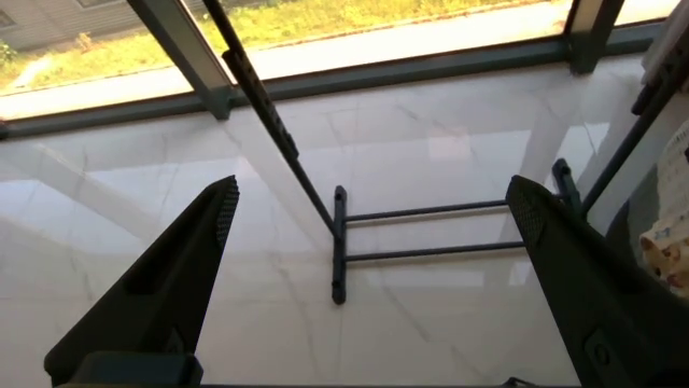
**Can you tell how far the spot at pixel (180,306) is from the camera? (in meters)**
0.173 meters

